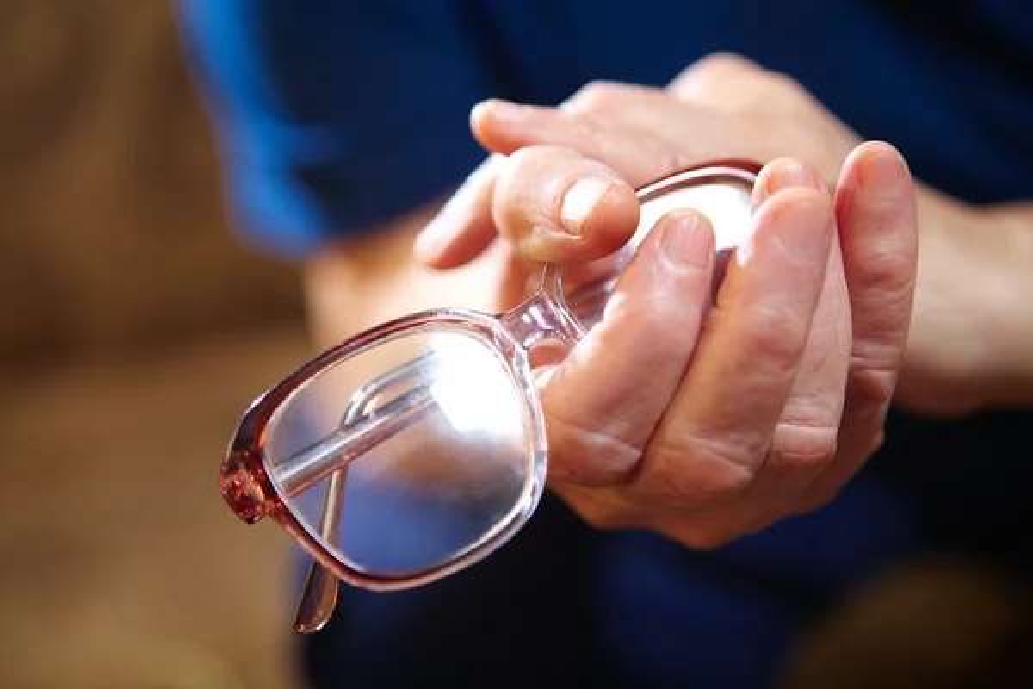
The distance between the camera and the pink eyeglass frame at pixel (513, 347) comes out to 31.7 centimetres.
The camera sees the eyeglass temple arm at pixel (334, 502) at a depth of 32.9 centimetres.
